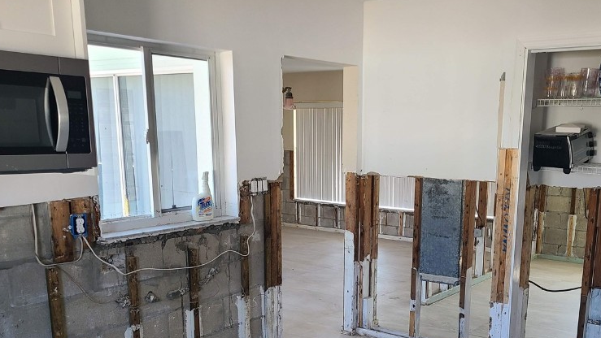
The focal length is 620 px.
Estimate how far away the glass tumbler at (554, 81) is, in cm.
355.5
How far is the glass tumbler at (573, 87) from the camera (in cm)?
348.2
